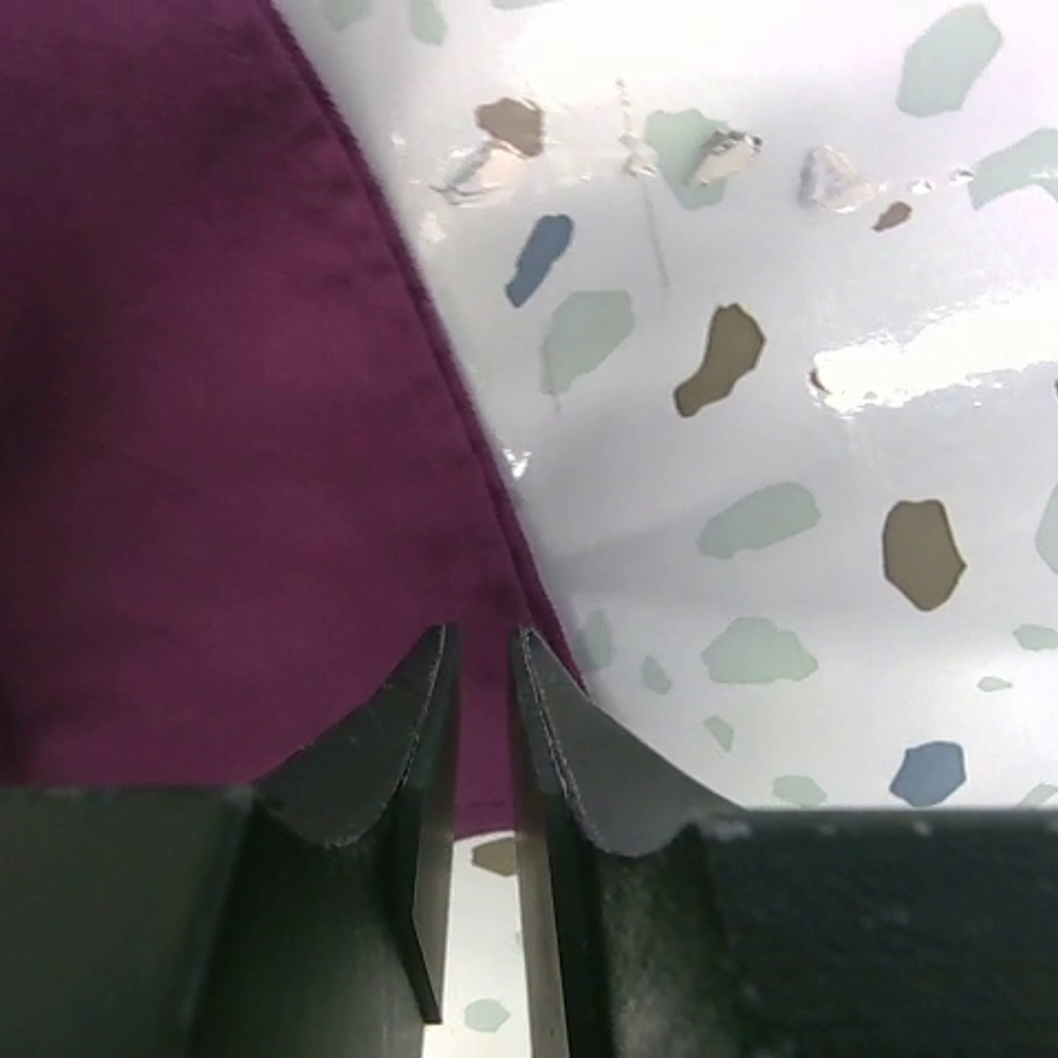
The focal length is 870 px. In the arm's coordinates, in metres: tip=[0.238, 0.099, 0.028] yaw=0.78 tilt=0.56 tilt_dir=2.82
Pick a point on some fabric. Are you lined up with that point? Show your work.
Fabric: pixel (111, 375)
Going straight down, the gripper lands at: (506, 605)
Error right in the picture ≈ -0.072 m
Error up in the picture ≈ 0.041 m
Picture right, in the arm's axes = (cos(yaw), sin(yaw)) = (cos(0.78), sin(0.78)) = (0.711, 0.703)
Picture up, in the arm's axes = (-sin(yaw), cos(yaw)) = (-0.703, 0.711)
Move = error right × picture right + error up × picture up = -0.072 × (0.711, 0.703) + 0.041 × (-0.703, 0.711) = (-0.080, -0.021) m
Target = tip + move = (0.238, 0.099) + (-0.080, -0.021) = (0.158, 0.078) m
Length of the move = √((-0.080)² + (-0.021)²) = 0.083 m
Lined up (within 0.02 m)? 0.083 ≥ 0.02, so no
